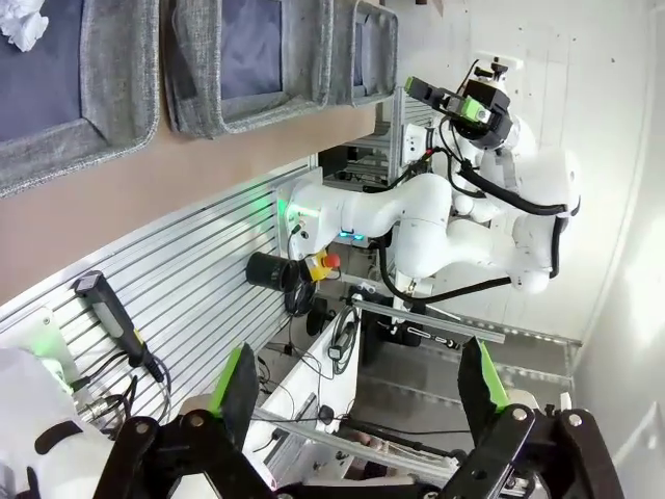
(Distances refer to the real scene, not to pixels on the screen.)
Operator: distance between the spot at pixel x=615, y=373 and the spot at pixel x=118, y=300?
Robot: Approx. 3.58m
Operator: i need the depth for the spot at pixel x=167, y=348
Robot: Approx. 0.66m
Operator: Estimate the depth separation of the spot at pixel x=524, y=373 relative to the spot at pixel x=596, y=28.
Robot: Approx. 1.18m
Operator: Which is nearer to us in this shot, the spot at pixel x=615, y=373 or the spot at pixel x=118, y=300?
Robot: The spot at pixel x=118, y=300
